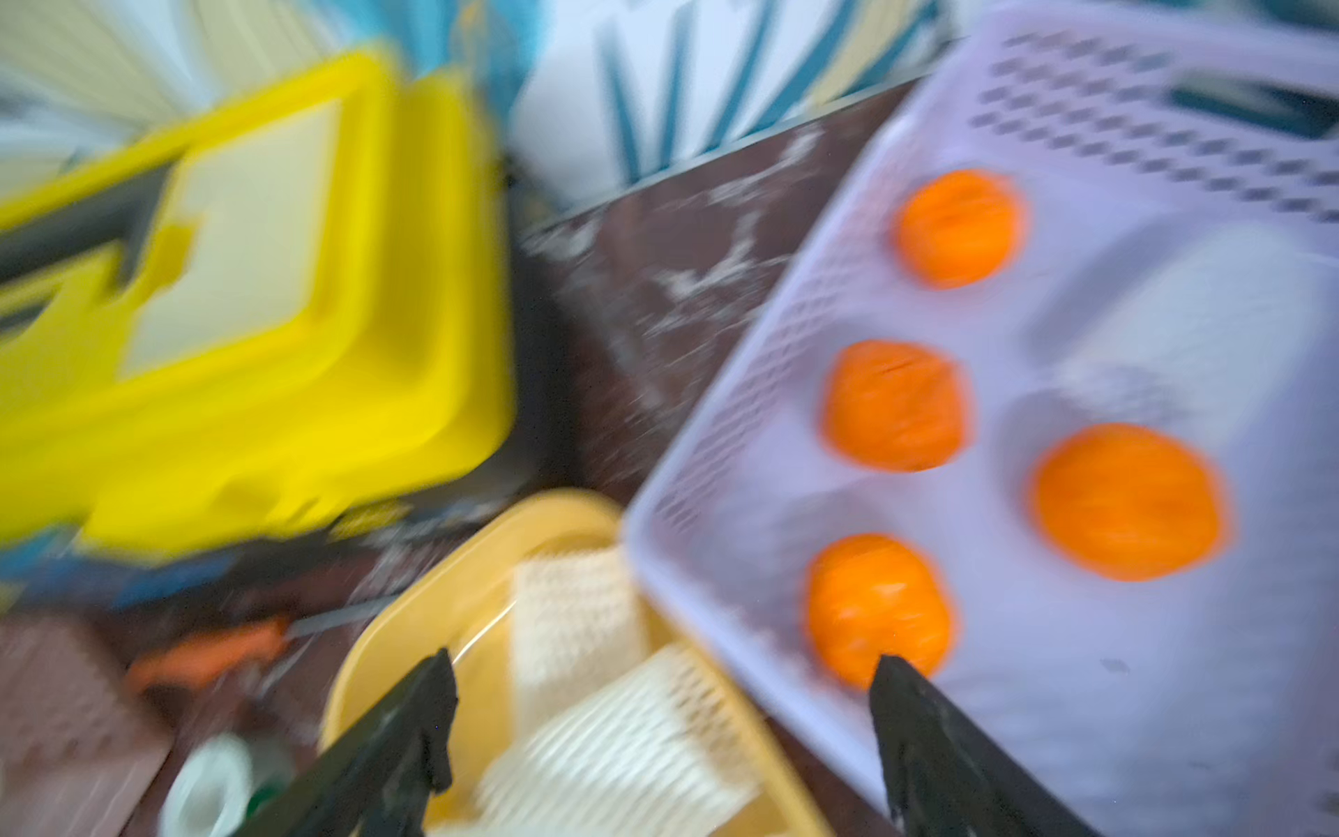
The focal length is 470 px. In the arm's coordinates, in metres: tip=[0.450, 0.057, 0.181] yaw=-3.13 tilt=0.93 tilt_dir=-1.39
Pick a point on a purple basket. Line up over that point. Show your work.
Purple basket: at (1086, 725)
Where the gripper would land: (717, 669)
Offset right in the picture ≈ 0.149 m
Offset up in the picture ≈ -0.021 m
Picture right, in the arm's axes = (cos(yaw), sin(yaw)) = (cos(-3.13), sin(-3.13)) = (-1.000, -0.012)
Picture up, in the arm's axes = (-sin(yaw), cos(yaw)) = (0.012, -1.000)
Move = offset right × picture right + offset up × picture up = 0.149 × (-1.000, -0.012) + (-0.021) × (0.012, -1.000) = (-0.149, 0.019) m
New position = tip + move = (0.450, 0.057) + (-0.149, 0.019) = (0.301, 0.076) m
Distance to move = √((-0.149)² + 0.019²) = 0.150 m
Lined up before moving (within 0.02 m)? 0.150 ≥ 0.02, so no
